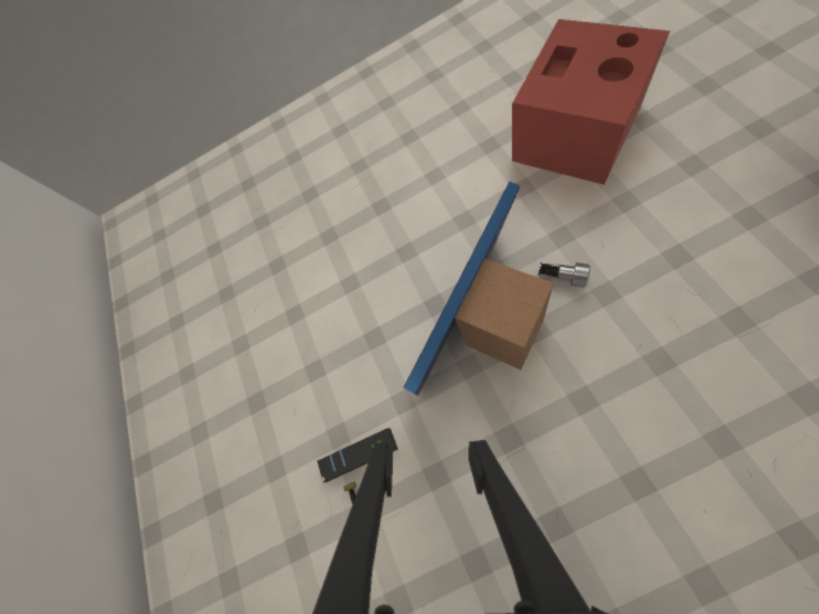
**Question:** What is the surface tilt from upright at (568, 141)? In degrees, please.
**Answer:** approx. 0 degrees

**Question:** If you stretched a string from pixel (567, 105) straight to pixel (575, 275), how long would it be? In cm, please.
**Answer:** approx. 12.6 cm

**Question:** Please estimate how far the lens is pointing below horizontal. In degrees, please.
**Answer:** approx. 66 degrees

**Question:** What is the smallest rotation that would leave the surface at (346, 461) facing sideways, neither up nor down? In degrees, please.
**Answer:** approx. 90 degrees

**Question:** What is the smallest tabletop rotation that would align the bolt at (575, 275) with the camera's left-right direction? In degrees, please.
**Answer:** approx. 17 degrees

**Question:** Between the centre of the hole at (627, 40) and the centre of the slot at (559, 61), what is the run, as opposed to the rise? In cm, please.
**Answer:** approx. 5.0 cm

